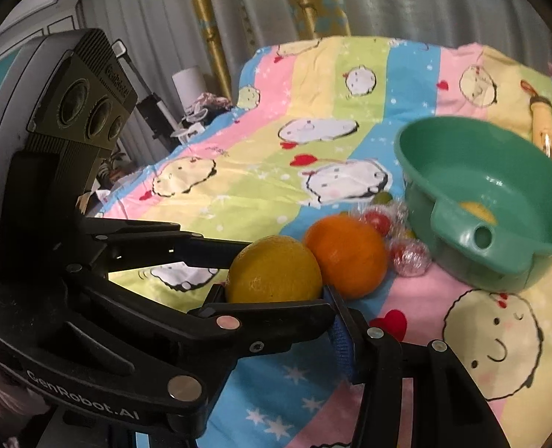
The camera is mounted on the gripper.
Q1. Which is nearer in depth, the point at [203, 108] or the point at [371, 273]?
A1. The point at [371, 273].

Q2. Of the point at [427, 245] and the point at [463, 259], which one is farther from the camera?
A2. The point at [427, 245].

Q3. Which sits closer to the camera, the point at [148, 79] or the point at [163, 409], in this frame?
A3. The point at [163, 409].

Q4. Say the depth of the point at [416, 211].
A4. 14.9 cm.

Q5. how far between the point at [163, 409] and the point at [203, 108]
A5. 83.3 cm.

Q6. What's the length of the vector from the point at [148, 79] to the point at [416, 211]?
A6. 181.7 cm.

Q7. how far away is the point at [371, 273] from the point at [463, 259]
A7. 7.0 cm.

